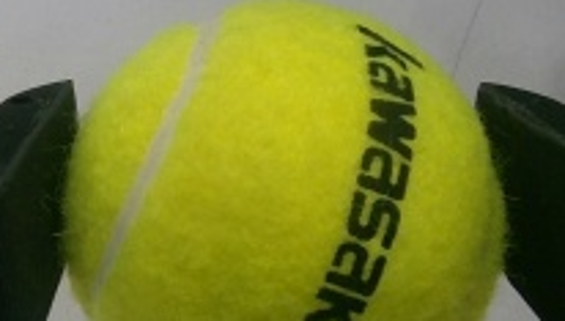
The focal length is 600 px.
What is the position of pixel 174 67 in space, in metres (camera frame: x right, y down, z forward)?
(-0.015, -0.013, 0.083)

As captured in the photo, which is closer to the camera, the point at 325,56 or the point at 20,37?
the point at 325,56

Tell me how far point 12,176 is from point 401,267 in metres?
0.053

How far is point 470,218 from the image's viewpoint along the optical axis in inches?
3.34

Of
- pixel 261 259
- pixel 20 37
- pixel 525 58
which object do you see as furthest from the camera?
pixel 525 58

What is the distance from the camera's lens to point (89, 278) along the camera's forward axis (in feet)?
0.279

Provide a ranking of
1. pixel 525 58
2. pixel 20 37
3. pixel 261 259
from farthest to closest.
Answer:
pixel 525 58, pixel 20 37, pixel 261 259

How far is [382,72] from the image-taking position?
0.281 feet

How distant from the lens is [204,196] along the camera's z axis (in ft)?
0.248

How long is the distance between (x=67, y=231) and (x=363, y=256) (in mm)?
46

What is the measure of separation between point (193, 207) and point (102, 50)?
15.7 centimetres

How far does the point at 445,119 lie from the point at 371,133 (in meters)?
0.014

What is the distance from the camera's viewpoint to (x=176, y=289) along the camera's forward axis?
0.077 metres

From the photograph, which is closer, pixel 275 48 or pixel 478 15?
pixel 275 48

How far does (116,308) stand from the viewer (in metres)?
0.082

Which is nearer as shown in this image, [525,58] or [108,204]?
[108,204]

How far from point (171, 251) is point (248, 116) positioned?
20 mm

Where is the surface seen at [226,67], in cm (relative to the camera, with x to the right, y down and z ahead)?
(-0.8, -1.3, 8.1)

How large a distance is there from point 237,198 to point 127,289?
21 millimetres

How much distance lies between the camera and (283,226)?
0.075 m

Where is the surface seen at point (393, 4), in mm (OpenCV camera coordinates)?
(47, -67, 261)

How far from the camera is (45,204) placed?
0.089m

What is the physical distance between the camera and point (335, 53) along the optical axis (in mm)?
85
